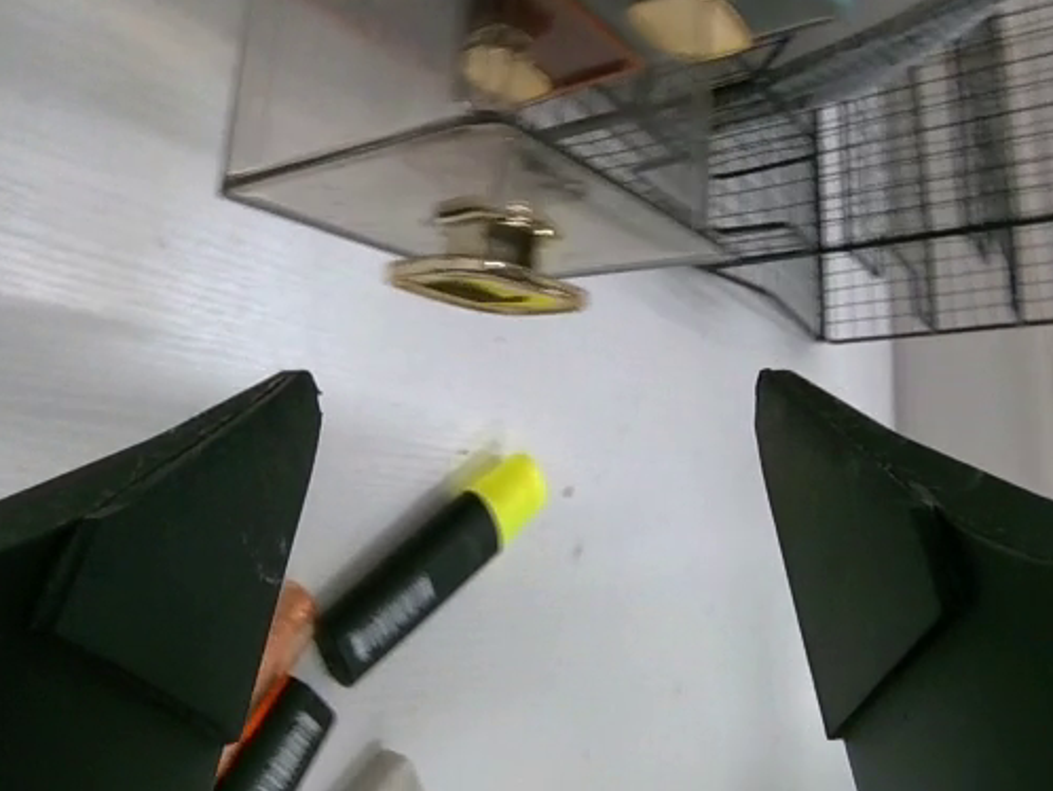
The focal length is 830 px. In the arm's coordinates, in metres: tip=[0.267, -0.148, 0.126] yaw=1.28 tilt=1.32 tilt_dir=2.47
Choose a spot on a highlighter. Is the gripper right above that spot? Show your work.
Highlighter: pixel (474, 527)
Going straight down, the gripper lands at: (168, 422)
Gap right in the image ≈ 0.107 m
Gap up in the image ≈ -0.031 m
Image right, in the arm's axes = (cos(yaw), sin(yaw)) = (cos(1.28), sin(1.28)) = (0.287, 0.958)
Image up, in the arm's axes = (-sin(yaw), cos(yaw)) = (-0.958, 0.287)
Move = gap right × image right + gap up × image up = 0.107 × (0.287, 0.958) + (-0.031) × (-0.958, 0.287) = (0.060, 0.094) m
Goal = tip + move = (0.267, -0.148) + (0.060, 0.094) = (0.327, -0.054) m
Distance to move = √(0.060² + 0.094²) = 0.112 m
Lined up (within 0.02 m)? 0.112 ≥ 0.02, so no
